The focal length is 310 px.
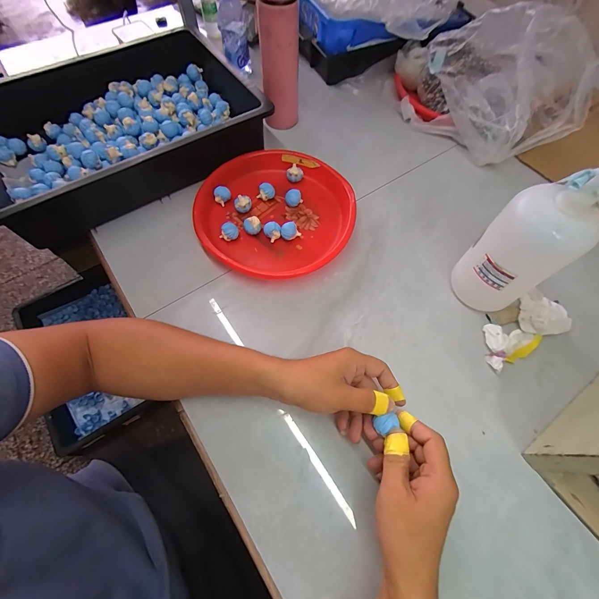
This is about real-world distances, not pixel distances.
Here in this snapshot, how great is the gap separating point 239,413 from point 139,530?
179 millimetres

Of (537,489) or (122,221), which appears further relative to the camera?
(122,221)

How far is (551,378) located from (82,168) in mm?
777

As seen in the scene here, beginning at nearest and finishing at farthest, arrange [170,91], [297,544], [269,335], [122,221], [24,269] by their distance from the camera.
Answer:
[297,544]
[269,335]
[122,221]
[170,91]
[24,269]

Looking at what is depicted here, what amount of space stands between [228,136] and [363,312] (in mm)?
358

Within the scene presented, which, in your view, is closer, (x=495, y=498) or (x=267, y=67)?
(x=495, y=498)

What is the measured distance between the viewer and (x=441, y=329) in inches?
17.64

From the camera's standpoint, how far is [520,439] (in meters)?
0.382

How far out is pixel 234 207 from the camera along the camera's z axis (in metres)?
0.514

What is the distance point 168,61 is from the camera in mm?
610

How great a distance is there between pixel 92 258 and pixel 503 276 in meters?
1.250

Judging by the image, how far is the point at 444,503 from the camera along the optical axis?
277mm

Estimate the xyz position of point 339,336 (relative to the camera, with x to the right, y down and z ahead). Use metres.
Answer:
(0.056, 0.052, 0.437)

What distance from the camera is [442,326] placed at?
1.473 ft

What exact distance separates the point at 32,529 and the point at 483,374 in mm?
503

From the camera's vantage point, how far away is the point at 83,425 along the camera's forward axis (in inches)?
40.15

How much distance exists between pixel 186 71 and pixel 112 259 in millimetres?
425

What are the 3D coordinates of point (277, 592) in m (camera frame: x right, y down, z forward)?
(-0.023, 0.300, 0.317)

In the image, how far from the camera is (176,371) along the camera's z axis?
355mm

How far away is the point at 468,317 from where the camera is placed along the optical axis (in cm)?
45.3

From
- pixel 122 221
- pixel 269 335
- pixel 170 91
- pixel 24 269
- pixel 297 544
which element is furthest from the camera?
pixel 24 269

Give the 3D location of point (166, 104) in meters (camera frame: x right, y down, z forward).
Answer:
(-0.242, -0.354, 0.564)

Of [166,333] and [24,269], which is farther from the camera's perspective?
[24,269]
